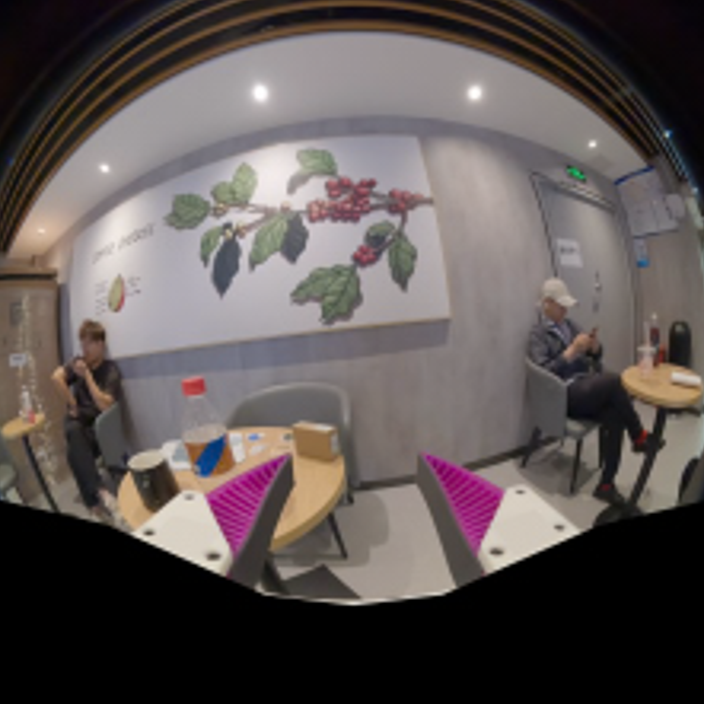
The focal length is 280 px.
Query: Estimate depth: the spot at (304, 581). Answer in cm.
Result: 93.9 centimeters.
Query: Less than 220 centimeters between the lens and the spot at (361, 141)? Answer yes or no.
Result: Yes.
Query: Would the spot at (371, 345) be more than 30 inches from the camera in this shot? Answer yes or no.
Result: Yes.
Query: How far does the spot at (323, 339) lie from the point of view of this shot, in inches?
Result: 60.7 inches.
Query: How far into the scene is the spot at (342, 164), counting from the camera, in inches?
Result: 54.2 inches.
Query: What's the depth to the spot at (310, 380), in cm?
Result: 157.0 centimeters.
